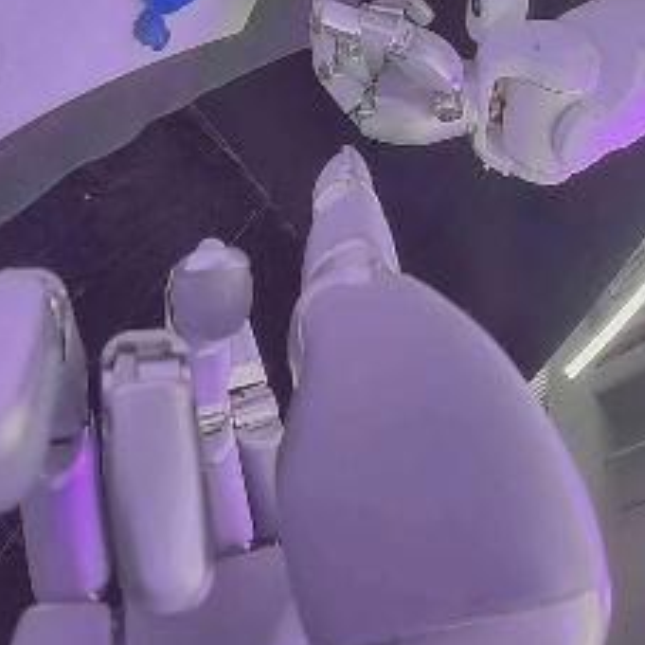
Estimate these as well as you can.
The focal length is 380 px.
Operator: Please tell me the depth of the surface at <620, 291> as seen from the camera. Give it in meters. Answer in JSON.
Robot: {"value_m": 2.132}
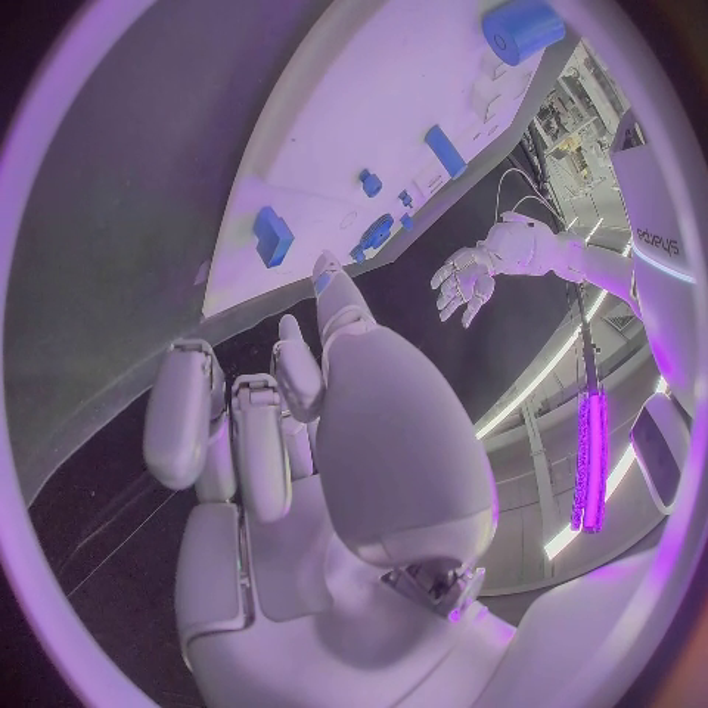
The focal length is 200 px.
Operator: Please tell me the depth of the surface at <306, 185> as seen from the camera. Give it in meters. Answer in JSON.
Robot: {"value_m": 0.097}
